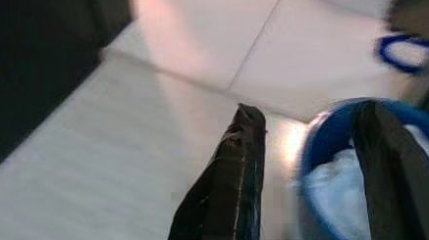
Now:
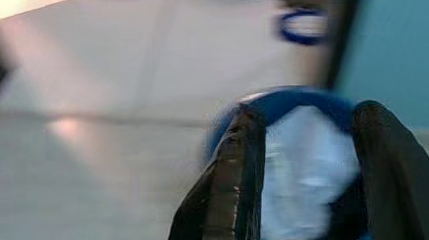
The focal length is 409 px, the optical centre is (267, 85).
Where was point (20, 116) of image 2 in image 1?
[130, 59]
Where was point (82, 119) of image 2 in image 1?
[180, 77]
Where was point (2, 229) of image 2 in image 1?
[93, 151]
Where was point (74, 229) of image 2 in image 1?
[150, 171]
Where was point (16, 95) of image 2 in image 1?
[131, 41]
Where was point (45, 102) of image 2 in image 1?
[153, 54]
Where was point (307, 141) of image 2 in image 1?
hidden
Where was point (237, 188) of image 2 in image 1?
on the gripper
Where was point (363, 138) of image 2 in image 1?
on the gripper
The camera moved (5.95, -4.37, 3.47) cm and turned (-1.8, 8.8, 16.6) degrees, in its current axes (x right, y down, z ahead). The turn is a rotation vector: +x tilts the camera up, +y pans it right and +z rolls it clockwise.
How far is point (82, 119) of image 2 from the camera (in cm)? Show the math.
Same point in image 1: (180, 77)
Lens distortion: small
Corrected for the turn = (180, 77) rotated by (1.8, -8.8, -16.6) degrees = (112, 99)
Disparity in x = 112 - 82 = 30 px
Pixels from centre = 112 - 267 = -155 px
Depth = (focal length * move right - pixels from centre * move ahead) / disparity = (409 * 5.95 - (-155) * 3.47) / 30 = (2433.55 - (-537.85)) / 30 = 2971.4 / 30 = 99.0 cm
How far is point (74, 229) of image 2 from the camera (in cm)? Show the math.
Same point in image 1: (150, 171)
Lens distortion: small
Corrected for the turn = (150, 171) rotated by (1.8, -8.8, -16.6) degrees = (110, 202)
Disparity in x = 110 - 74 = 36 px
Pixels from centre = 110 - 267 = -157 px
Depth = (focal length * move right - pixels from centre * move ahead) / disparity = (409 * 5.95 - (-157) * 3.47) / 36 = (2433.55 - (-544.79)) / 36 = 2978.34 / 36 = 82.7 cm
